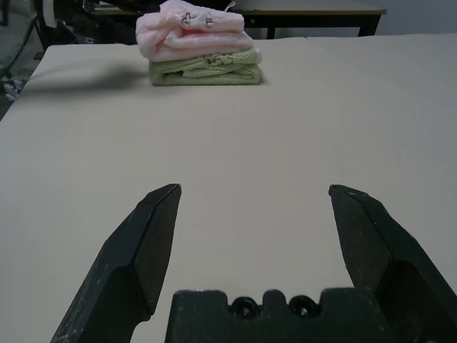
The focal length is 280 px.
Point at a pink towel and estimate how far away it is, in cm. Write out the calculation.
Location: (186, 30)
Edge pixels: (137, 34), (243, 22)
Size in pixels = sqrt((243 - 137)**2 + (34 - 22)**2) = 107 px
Actual size ~ 16.0 cm
Distance = focal length * actual size / size in pixels = 280 * 16.0 / 107 = 41.9 cm
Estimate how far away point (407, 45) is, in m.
0.772
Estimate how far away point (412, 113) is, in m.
0.417
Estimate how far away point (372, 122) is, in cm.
38.0
